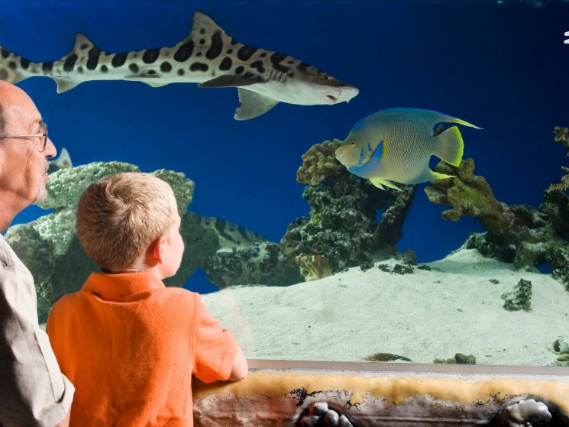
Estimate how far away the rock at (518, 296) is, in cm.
271.3
